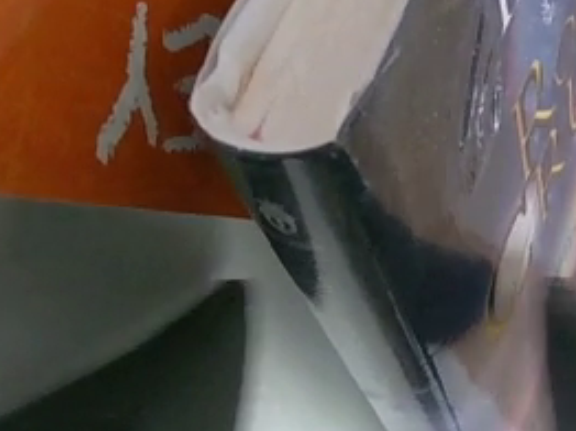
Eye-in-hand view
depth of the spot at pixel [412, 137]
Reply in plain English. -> The depth at the spot at pixel [412, 137] is 3.7 inches.
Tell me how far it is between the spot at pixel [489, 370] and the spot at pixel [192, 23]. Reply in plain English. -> The straight-line distance between the spot at pixel [489, 370] and the spot at pixel [192, 23] is 3.2 inches.
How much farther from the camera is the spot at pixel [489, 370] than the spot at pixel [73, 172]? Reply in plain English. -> Seen from the camera, the spot at pixel [489, 370] lies further off than the spot at pixel [73, 172] by about 2.1 inches.
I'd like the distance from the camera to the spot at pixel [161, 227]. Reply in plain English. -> The estimated depth of the spot at pixel [161, 227] from the camera is 5.5 inches.
